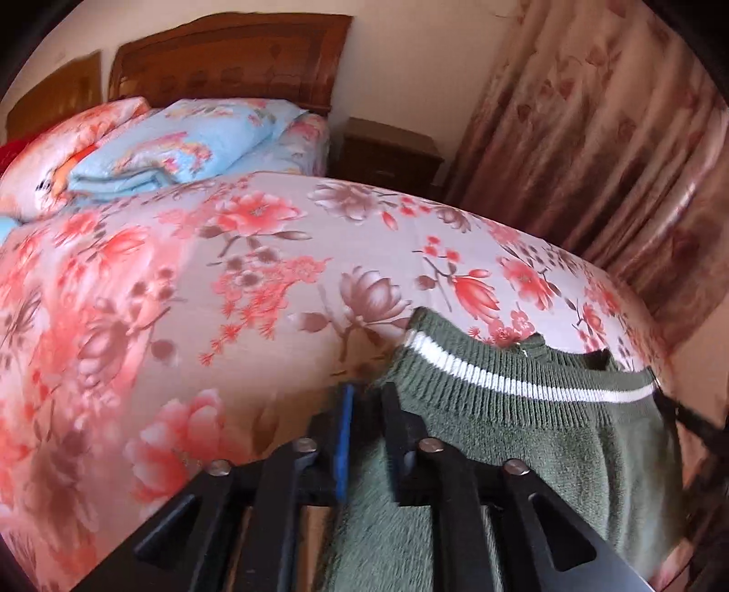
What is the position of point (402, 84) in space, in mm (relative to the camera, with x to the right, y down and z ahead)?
(211, -1209, 1068)

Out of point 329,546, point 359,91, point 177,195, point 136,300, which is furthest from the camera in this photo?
point 359,91

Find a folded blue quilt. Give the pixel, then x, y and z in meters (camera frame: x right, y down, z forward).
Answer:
[182,141], at (-0.424, -0.416, 0.463)

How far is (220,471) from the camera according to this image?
0.061m

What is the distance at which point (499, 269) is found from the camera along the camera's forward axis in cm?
26.3

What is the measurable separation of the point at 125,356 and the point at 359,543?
0.167 meters

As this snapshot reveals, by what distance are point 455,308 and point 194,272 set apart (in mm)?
202

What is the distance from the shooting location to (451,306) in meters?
0.214

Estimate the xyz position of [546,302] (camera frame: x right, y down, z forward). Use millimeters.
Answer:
(200, -16, 255)

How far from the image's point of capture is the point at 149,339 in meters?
0.139

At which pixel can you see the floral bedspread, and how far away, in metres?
[237, 283], 0.181 metres

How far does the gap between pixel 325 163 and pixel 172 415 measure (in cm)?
126.8

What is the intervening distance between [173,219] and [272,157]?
2.200 feet

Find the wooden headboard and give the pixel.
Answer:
[228,59]

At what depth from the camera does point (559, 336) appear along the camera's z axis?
22.9 cm

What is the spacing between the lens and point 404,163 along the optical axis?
1134mm

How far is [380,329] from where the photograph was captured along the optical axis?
0.185 meters

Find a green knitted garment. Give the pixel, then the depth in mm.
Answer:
(524, 437), 135 mm

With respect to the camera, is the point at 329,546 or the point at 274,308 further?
the point at 274,308

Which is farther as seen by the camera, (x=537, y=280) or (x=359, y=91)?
(x=359, y=91)

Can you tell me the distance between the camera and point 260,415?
0.135 meters
